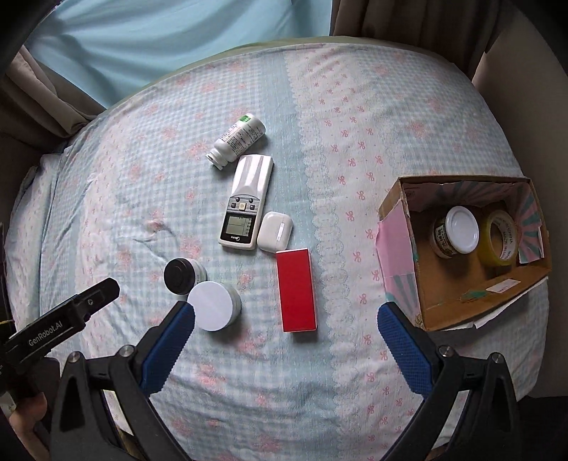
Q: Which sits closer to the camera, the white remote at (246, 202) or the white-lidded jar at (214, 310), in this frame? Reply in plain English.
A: Between the white remote at (246, 202) and the white-lidded jar at (214, 310), the one that comes first in depth is the white-lidded jar.
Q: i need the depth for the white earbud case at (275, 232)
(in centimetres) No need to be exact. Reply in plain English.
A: Looking through the camera, the white earbud case at (275, 232) is about 31 centimetres away.
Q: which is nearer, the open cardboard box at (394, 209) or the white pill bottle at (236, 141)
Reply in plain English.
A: Of the open cardboard box at (394, 209) and the white pill bottle at (236, 141), the shallower in depth is the open cardboard box.
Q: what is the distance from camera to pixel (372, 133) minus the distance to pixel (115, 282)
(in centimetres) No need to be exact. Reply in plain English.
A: The extra depth of pixel (372, 133) over pixel (115, 282) is 19 centimetres.
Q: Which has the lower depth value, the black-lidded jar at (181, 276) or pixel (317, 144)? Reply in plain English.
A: Checking the black-lidded jar at (181, 276) against pixel (317, 144), the one with less depth is the black-lidded jar at (181, 276).
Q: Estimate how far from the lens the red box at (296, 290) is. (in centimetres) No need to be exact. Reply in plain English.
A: The red box at (296, 290) has a depth from the camera of 27 centimetres.
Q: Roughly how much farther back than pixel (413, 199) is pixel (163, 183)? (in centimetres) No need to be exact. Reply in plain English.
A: The depth gap between pixel (413, 199) and the farther pixel (163, 183) is 11 centimetres.
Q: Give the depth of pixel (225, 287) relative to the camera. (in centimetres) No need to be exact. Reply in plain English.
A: The photo places pixel (225, 287) at a depth of 28 centimetres.
